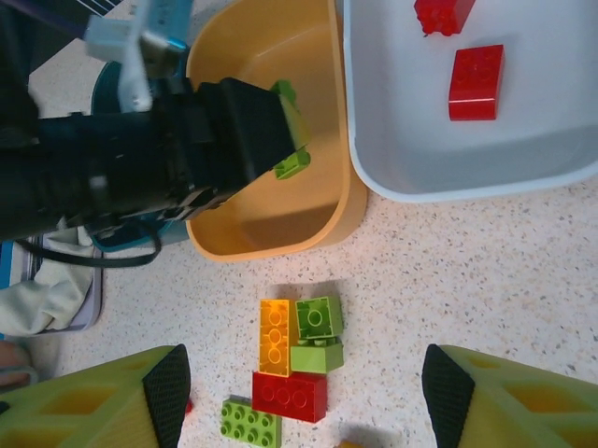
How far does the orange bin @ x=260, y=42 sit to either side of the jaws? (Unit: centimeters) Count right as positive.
-4.5
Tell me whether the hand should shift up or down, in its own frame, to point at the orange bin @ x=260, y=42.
up
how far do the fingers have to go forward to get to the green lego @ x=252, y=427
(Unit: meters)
0.147
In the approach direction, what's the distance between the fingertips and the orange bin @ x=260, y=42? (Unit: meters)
0.357
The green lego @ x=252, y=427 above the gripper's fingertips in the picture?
no
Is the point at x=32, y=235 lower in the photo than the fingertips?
no
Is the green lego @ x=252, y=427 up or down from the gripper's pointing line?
down
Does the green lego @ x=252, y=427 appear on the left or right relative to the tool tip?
left
